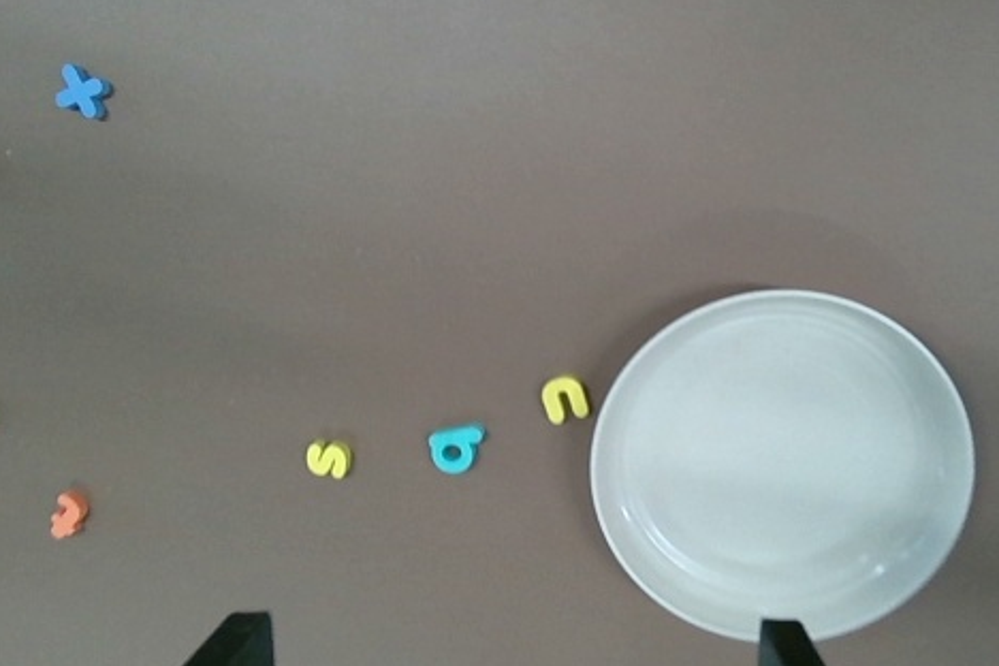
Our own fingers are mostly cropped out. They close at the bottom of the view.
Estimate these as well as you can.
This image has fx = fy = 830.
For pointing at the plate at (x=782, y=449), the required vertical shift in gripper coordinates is down.
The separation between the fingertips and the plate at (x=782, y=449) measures 0.315 metres.
